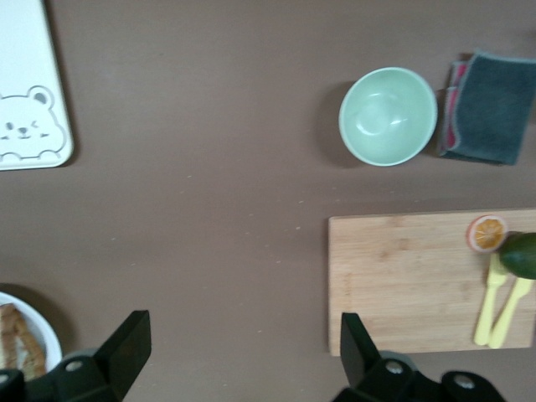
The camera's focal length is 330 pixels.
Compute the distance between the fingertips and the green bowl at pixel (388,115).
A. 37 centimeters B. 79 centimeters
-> A.
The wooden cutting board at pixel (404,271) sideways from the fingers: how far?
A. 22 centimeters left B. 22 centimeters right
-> B.
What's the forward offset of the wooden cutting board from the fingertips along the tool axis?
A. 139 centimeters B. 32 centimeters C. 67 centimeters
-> B.
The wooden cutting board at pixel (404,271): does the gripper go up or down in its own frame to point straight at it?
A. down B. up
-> A.
